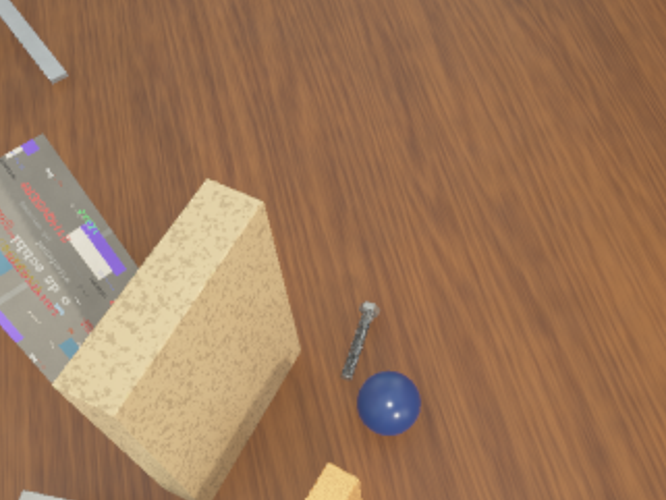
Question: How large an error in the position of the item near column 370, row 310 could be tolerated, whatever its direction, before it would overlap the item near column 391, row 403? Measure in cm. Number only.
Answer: 1.5

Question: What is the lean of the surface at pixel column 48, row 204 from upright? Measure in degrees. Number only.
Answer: 35

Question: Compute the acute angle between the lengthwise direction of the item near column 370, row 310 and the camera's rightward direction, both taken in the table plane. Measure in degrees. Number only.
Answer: 71

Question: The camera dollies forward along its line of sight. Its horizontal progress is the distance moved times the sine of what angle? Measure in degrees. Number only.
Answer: 32

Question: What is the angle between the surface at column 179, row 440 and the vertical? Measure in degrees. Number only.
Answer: 0

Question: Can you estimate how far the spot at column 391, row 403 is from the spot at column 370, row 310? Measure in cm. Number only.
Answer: 8.2

